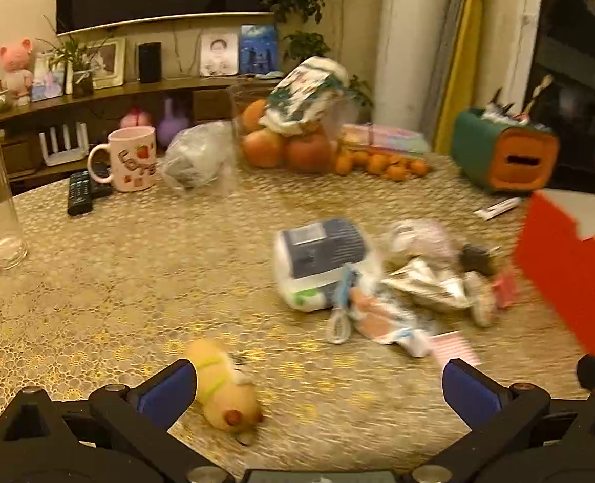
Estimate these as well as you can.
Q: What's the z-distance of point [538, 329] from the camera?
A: 14 inches.
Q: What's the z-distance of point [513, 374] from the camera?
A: 12 inches.
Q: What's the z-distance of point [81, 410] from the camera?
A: 3 inches.
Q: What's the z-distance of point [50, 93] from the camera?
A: 65 inches.
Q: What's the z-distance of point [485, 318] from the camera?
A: 14 inches.
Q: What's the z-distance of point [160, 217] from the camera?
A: 21 inches.
